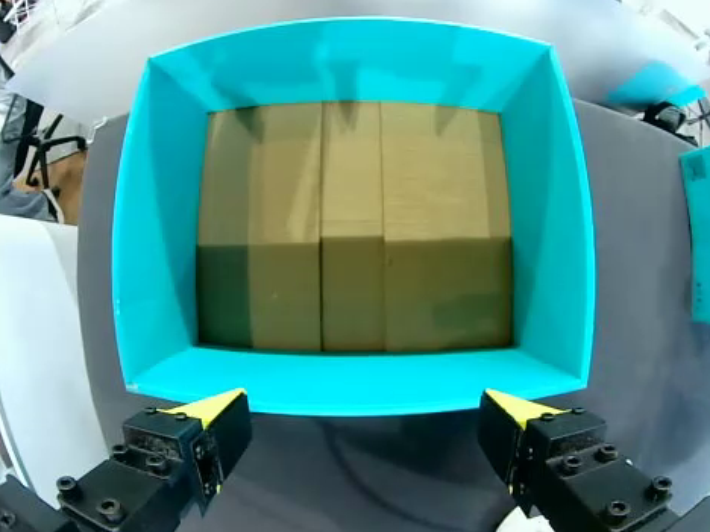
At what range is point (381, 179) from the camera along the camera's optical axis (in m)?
0.333

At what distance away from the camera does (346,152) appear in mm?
334

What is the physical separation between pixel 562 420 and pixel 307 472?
1.190ft

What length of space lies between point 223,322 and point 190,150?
0.646 feet

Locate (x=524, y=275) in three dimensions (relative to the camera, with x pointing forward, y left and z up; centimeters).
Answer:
(30.1, -17.5, -0.9)

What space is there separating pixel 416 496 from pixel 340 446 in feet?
0.418

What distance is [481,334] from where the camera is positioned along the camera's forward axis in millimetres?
326

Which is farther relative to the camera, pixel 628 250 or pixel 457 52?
pixel 628 250

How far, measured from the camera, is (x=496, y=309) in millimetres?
327

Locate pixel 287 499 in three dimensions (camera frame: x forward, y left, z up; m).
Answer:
(0.334, 0.092, -0.305)

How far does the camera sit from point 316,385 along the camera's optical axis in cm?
23.7

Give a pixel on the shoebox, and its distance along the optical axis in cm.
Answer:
[355, 381], 24.7 cm

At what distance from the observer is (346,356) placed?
0.319 metres

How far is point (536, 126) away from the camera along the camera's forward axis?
25.1 centimetres

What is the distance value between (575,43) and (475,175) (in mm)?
894

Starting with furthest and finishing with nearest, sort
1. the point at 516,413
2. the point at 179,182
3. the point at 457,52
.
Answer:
1. the point at 179,182
2. the point at 457,52
3. the point at 516,413

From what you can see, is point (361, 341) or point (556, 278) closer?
point (556, 278)

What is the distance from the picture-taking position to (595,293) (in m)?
0.329
